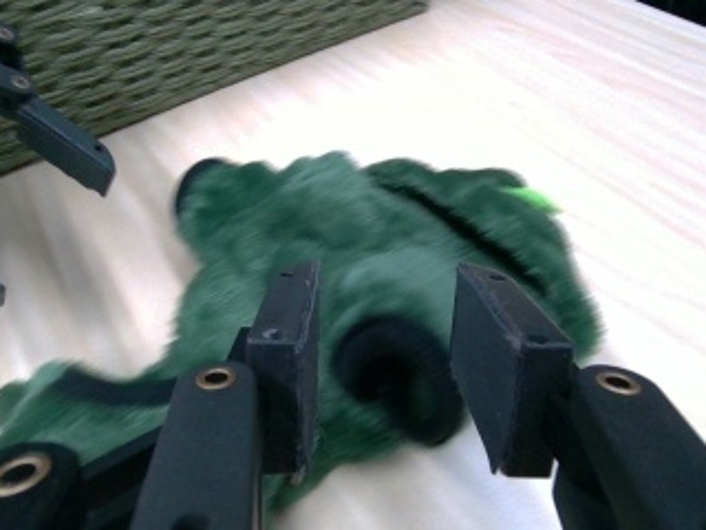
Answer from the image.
Q: depth from camera for pixel (596, 202)
(in m) A rough figure will do. Answer in a sentence.
A: I'd estimate 0.26 meters.
Q: does pixel (407, 343) exceed 0.07 meters in distance from the camera
Answer yes or no.
A: yes
Q: When you look at this picture and think about how far things are from the camera, which would you say is nearer, pixel (204, 246) or pixel (219, 65)? Tell me briefly.
A: Should be pixel (204, 246).
